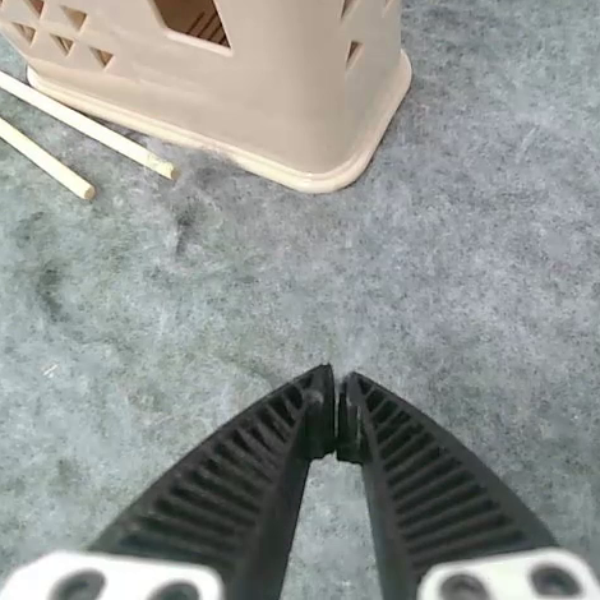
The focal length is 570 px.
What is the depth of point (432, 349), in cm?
17.6
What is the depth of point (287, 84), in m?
0.16
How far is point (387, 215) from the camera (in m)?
0.20
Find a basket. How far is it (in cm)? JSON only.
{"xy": [275, 77], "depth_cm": 15.9}
